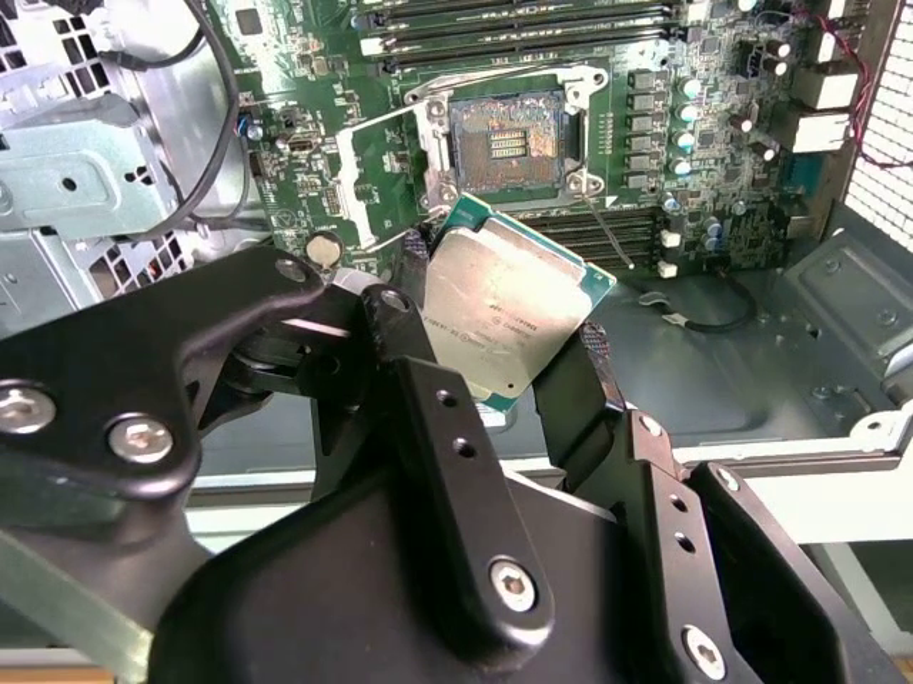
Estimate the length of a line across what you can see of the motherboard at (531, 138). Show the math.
Real span ≈ 30.1 cm
Edge pixels: (247, 138), (843, 138)
Span in the image = 843 − 247 = 596 px
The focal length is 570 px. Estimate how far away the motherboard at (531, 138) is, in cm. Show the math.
Distance from the camera = focal length × real span / span in the image = 570 × 30.1 / 596 = 28.8 cm
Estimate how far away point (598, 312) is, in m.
0.336
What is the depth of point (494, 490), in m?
0.074
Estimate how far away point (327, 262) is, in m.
0.342
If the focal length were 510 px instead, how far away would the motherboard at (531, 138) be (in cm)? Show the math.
Distance from the camera = focal length × real span / span in the image = 510 × 30.1 / 596 = 25.8 cm
